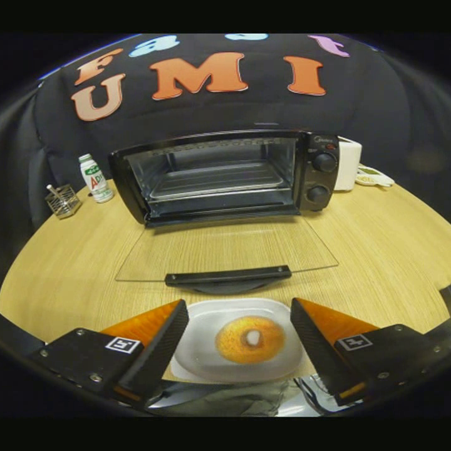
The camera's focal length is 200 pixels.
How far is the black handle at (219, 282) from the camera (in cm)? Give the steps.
Real size ≈ 13.9 cm
Edges: (170, 286), (289, 277)
Size in the image = √((289 - 170)² + (286 - 277)²) = 119 px
Distance from the camera = focal length × real size / size in the image = 200 × 13.9 / 119 = 23.4 cm
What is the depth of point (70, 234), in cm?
40.4
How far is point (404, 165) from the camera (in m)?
0.777
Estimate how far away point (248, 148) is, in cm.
47.4
